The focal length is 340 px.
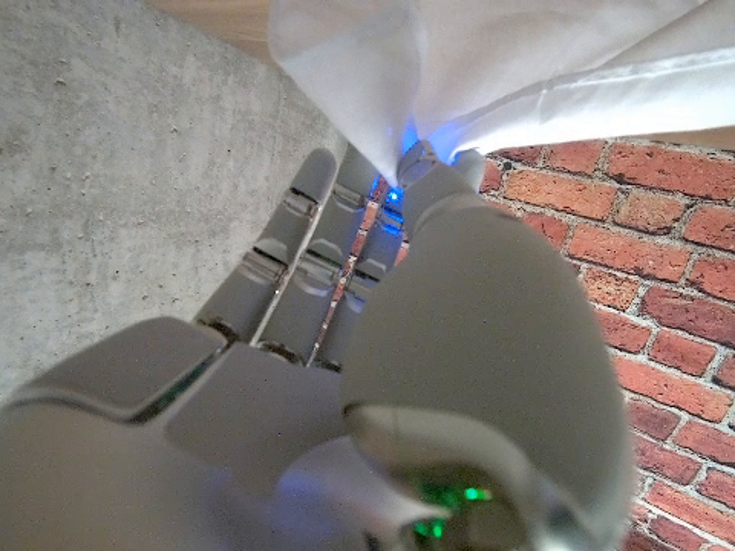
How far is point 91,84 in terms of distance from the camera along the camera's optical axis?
0.415 metres

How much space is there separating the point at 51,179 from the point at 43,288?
126 mm

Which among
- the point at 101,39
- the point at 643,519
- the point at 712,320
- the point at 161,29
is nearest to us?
the point at 101,39

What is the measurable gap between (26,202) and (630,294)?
0.917m

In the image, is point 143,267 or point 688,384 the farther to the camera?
point 688,384

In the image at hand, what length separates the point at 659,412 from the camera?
0.647 metres

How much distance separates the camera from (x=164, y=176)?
1.727 feet

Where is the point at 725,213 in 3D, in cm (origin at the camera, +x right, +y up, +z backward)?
(57.7, 9.2, -56.6)

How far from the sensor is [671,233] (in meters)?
0.597

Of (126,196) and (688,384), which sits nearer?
(126,196)

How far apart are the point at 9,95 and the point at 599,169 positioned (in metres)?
0.835

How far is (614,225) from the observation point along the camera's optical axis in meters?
0.628

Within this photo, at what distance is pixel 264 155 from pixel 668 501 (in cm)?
102.7

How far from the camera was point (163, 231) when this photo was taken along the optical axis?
54.8cm

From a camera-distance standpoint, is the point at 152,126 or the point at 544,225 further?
the point at 544,225

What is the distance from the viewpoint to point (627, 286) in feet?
2.081

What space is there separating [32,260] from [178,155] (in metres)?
0.231

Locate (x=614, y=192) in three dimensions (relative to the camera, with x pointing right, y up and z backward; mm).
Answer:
(440, 137, -621)

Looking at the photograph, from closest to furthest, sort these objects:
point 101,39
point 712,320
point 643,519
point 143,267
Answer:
point 101,39, point 143,267, point 712,320, point 643,519

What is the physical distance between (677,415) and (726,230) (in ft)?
1.035

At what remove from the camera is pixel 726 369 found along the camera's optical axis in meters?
0.594

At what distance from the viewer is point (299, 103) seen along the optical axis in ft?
2.465

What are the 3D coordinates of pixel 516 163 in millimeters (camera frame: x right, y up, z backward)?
(290, 202, -678)
